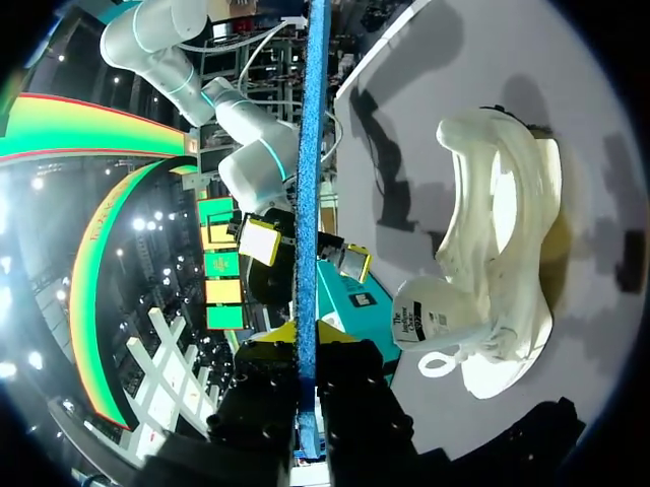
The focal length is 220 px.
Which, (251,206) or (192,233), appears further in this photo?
(192,233)

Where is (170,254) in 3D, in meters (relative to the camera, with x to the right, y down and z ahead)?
(-4.487, 0.341, 5.428)

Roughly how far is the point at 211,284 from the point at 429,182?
7536 mm

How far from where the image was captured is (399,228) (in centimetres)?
42.7

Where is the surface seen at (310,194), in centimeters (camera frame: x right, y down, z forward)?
(-0.2, -1.5, 6.7)

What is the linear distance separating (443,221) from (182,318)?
698.0 cm

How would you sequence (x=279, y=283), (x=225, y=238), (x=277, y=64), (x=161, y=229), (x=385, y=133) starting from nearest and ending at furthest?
(x=279, y=283) → (x=385, y=133) → (x=277, y=64) → (x=225, y=238) → (x=161, y=229)

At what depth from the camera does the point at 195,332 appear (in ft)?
20.14

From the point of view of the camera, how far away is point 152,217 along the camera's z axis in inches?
183.26

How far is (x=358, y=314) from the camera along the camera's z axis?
0.44 meters

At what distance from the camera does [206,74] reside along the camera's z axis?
5.219ft

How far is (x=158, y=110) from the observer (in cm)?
391.3

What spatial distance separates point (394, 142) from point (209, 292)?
7.59 m

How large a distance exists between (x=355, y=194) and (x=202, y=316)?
7.86 meters

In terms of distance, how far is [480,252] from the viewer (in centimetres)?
15.7

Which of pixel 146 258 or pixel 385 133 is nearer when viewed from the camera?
pixel 385 133

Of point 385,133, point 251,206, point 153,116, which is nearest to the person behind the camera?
point 251,206

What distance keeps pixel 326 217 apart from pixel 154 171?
456.5 centimetres

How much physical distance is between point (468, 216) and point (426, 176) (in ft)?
0.62

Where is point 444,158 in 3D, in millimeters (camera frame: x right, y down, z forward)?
(188, -125, 262)

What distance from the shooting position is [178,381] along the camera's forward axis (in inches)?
158.14

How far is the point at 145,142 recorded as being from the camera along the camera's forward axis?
349.5cm
